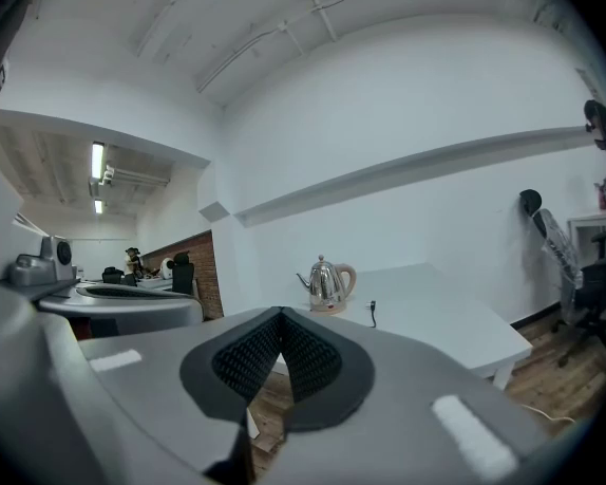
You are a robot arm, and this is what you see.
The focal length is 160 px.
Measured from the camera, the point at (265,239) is 158 centimeters away.
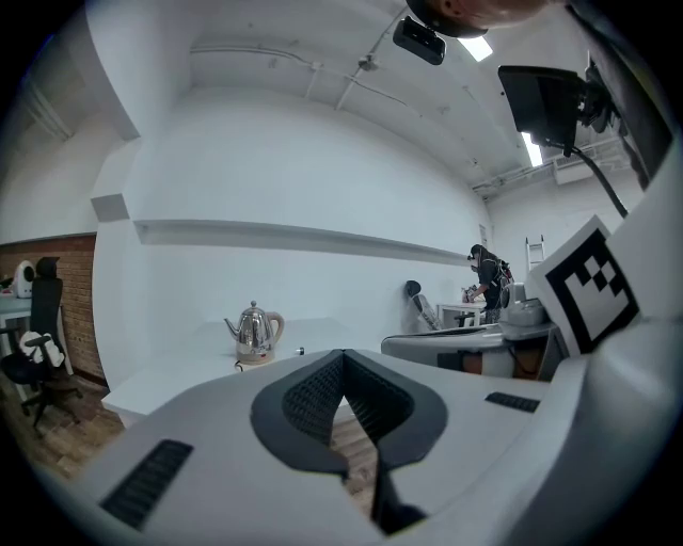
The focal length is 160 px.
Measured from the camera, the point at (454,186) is 225 centimeters away.
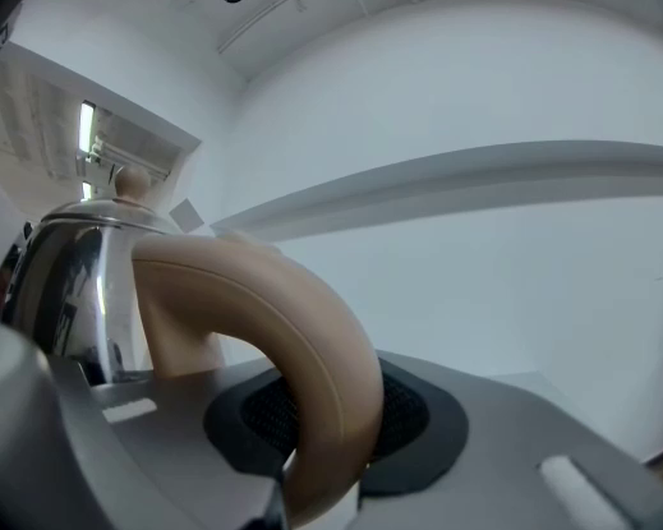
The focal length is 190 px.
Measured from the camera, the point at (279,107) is 97 centimeters away.
